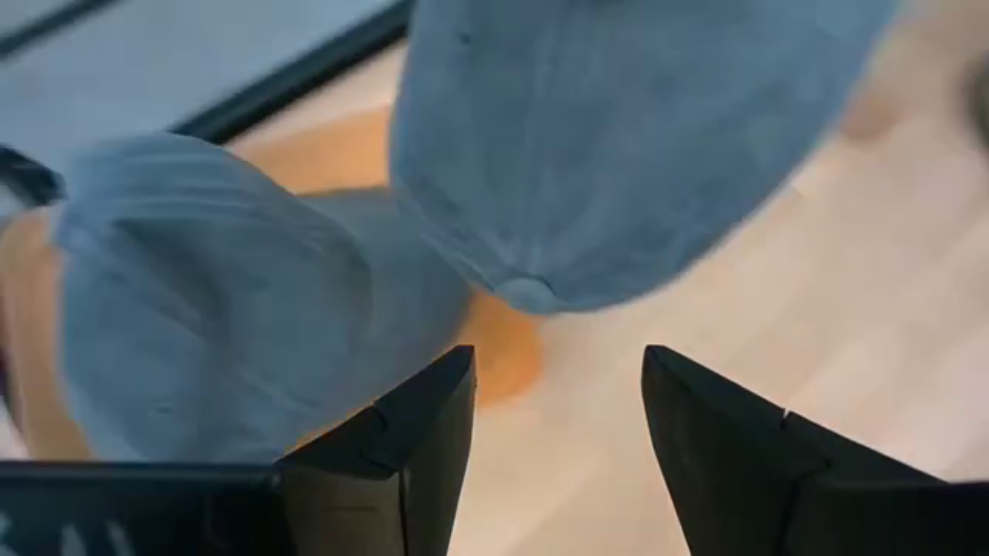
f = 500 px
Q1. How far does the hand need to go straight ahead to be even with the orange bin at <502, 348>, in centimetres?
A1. 20.2 cm.

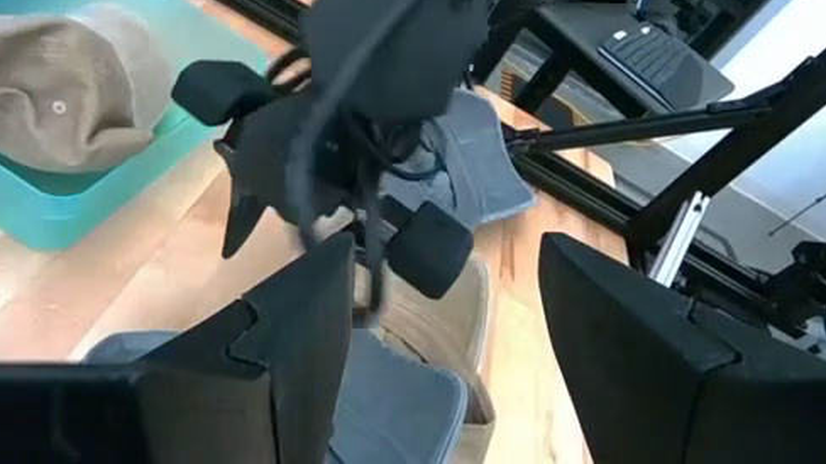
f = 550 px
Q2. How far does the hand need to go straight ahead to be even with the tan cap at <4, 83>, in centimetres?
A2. 22.9 cm.

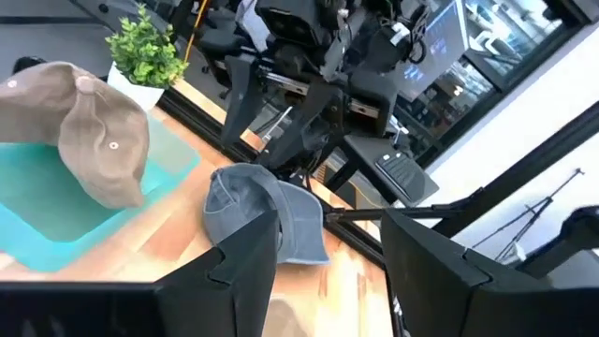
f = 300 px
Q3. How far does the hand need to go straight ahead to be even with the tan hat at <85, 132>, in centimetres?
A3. 20.4 cm.

